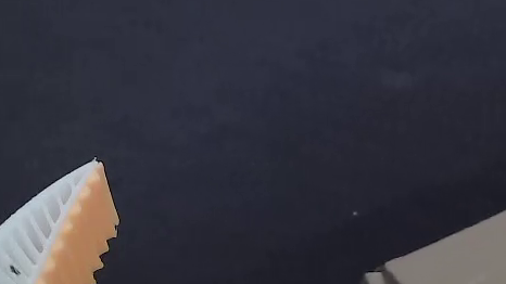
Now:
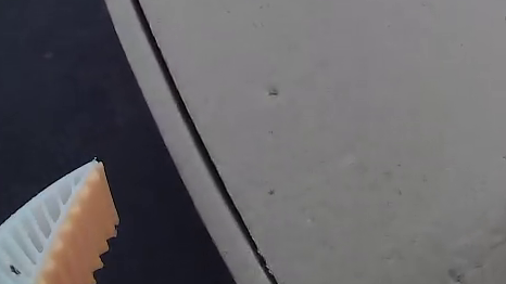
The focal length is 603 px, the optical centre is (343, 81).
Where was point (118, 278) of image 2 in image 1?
out of view
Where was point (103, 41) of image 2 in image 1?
[293, 250]
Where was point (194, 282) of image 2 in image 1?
out of view
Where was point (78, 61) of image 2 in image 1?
[271, 262]
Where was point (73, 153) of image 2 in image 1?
out of view
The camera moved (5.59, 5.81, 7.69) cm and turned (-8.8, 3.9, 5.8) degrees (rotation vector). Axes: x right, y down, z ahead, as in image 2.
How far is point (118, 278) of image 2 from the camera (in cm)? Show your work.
In image 1: out of view, so can't triangulate
Estimated depth ≈ 19.0 cm
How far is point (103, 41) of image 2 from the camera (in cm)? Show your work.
In image 1: (293, 250)
Lens distortion: too large to triangulate
Estimated depth ≈ 21.9 cm
